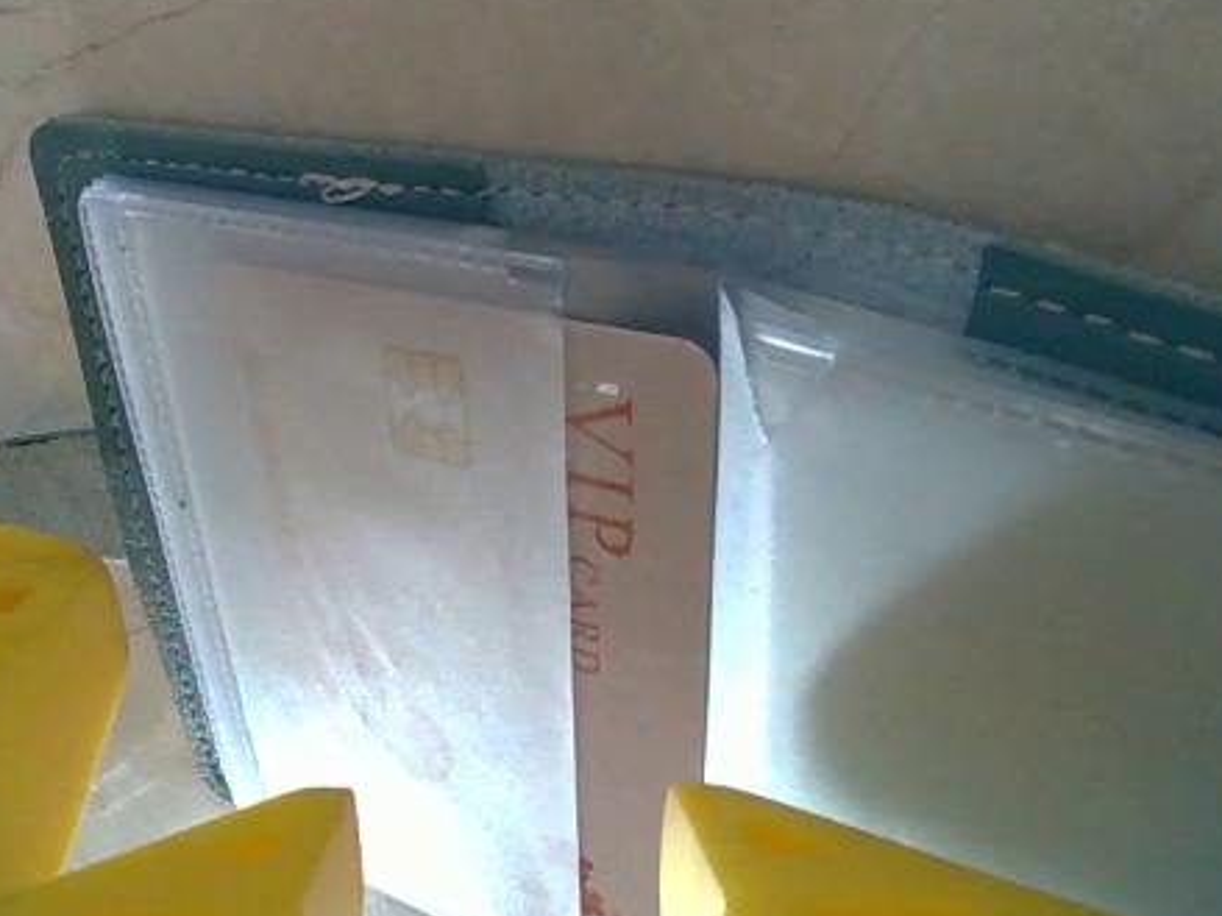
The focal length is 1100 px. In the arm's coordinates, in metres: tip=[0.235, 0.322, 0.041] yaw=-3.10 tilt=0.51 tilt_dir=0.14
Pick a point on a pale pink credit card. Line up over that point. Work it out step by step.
Pale pink credit card: pixel (641, 594)
Where the gripper would land: (600, 705)
Offset right in the picture ≈ 0.004 m
Offset up in the picture ≈ 0.015 m
Picture right, in the arm's axes = (cos(yaw), sin(yaw)) = (cos(-3.10), sin(-3.10)) = (-0.999, -0.042)
Picture up, in the arm's axes = (-sin(yaw), cos(yaw)) = (0.042, -0.999)
Move = offset right × picture right + offset up × picture up = 0.004 × (-0.999, -0.042) + 0.015 × (0.042, -0.999) = (-0.003, -0.015) m
Goal = tip + move = (0.235, 0.322) + (-0.003, -0.015) = (0.232, 0.307) m
Length of the move = √((-0.003)² + (-0.015)²) = 0.015 m
Lined up already (within 0.02 m)? 0.015 < 0.02, so yes
